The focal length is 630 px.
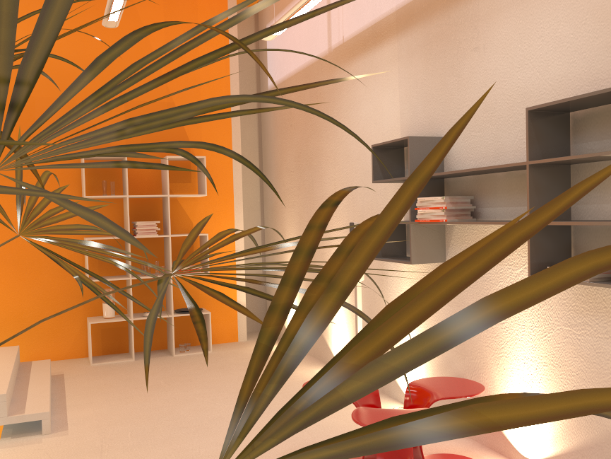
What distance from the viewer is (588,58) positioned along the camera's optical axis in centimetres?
287

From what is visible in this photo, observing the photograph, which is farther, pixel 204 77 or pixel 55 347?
pixel 204 77

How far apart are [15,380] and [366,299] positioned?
2.82 metres

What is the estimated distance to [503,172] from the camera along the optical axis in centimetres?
344

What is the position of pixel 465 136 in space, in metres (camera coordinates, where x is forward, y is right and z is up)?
(3.74, 0.95, 0.55)

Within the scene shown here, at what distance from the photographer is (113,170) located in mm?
6394

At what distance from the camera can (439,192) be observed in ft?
12.9

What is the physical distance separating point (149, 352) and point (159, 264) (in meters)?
4.92

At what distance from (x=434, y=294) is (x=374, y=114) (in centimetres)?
420

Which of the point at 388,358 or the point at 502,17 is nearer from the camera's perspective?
the point at 388,358

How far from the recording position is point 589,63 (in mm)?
2870

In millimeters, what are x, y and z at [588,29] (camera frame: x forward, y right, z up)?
(2868, 1289, 909)

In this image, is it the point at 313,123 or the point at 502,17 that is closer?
the point at 502,17

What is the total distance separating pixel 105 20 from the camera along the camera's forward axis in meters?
4.52

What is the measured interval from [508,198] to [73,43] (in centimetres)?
474

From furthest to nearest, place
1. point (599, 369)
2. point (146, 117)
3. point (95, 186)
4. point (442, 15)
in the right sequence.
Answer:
point (95, 186) → point (442, 15) → point (599, 369) → point (146, 117)

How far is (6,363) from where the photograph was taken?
15.7 ft

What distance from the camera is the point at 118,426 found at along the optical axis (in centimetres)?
417

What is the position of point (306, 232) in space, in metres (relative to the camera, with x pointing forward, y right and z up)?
(0.86, 0.00, 0.00)

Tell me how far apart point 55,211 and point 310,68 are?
4.03 m

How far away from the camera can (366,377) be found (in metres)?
0.63

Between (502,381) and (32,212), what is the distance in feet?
8.55

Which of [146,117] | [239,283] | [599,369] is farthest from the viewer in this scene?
[239,283]
